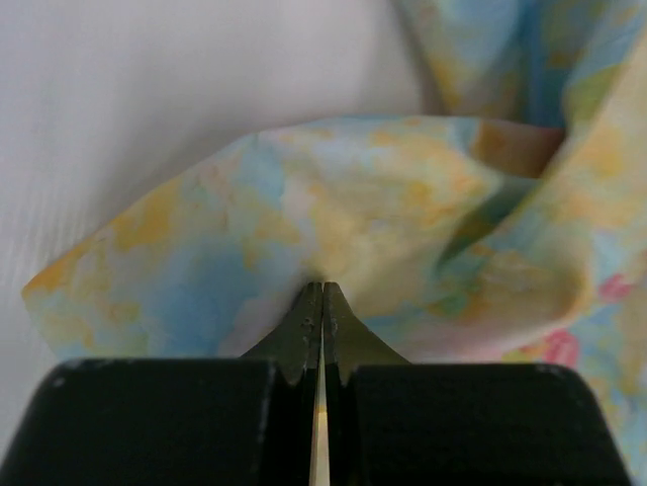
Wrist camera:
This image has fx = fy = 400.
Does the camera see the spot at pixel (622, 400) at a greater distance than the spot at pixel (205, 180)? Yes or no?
Yes.
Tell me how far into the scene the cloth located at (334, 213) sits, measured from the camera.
Approximately 14.5 centimetres.
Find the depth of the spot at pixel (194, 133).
Approximately 15.5 centimetres.
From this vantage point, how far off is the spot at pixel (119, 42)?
Approximately 14.4 centimetres.
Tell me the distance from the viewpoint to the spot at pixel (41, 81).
Approximately 13.8 centimetres.
